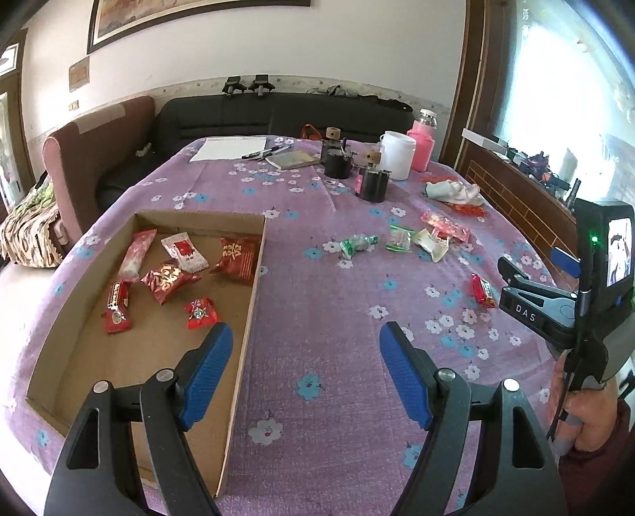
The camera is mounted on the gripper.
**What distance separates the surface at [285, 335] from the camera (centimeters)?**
22.3 centimeters

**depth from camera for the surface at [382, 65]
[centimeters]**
127.3 centimeters

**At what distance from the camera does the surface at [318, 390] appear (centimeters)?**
18.4 centimeters

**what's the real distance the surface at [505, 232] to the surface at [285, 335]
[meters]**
0.514 meters

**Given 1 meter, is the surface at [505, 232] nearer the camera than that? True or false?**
true

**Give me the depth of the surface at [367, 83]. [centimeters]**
137.0 centimeters

